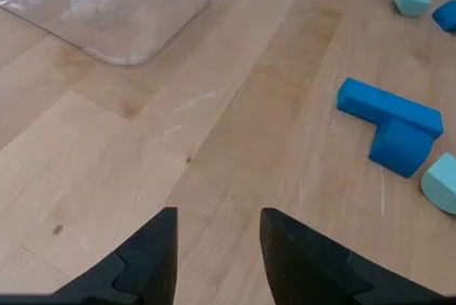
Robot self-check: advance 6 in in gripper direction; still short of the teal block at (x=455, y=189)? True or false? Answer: False
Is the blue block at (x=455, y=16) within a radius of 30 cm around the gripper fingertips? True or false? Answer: False
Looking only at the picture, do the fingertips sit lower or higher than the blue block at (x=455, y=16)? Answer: Lower
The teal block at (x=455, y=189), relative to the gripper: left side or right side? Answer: right
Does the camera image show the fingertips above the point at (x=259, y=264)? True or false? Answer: True
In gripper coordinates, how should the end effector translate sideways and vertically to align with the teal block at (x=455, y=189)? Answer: Right 6.2 in; down 1.2 in
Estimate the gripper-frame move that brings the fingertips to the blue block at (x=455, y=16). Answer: Right 10.7 in; up 3.2 in; forward 11.7 in
